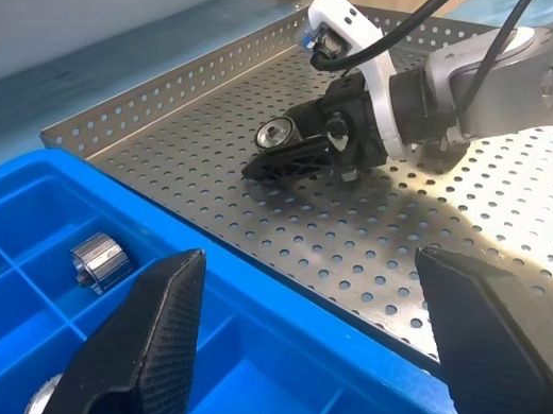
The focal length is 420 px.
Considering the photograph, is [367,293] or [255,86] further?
[255,86]

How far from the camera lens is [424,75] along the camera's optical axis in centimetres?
26.3

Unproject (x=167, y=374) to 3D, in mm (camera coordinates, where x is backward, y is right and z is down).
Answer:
(-71, -19, 29)

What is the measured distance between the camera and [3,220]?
0.250 m

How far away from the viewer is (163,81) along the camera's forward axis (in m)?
0.413

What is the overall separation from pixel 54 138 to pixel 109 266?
0.184 metres

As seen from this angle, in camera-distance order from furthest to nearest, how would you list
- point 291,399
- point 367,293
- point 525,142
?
point 525,142 → point 367,293 → point 291,399

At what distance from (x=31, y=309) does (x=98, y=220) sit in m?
0.061

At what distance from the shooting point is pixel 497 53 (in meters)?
0.235

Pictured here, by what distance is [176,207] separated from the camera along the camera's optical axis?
1.024ft

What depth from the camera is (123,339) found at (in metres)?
0.067

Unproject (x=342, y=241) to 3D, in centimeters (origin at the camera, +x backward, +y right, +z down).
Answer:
(-27.4, 4.3, 2.3)

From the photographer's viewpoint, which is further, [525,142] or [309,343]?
[525,142]

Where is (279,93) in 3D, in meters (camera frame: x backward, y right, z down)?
(-0.447, 0.003, -0.119)

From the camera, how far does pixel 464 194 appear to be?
30.6cm

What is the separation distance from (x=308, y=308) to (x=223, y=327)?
42mm

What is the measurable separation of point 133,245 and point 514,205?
10.05 inches

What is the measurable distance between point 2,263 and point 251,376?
167 millimetres

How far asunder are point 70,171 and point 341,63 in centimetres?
17.4

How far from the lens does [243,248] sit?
259 mm

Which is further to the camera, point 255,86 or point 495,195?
point 255,86

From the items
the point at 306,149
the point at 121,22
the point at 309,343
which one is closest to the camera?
the point at 309,343

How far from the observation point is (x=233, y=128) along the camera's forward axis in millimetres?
397
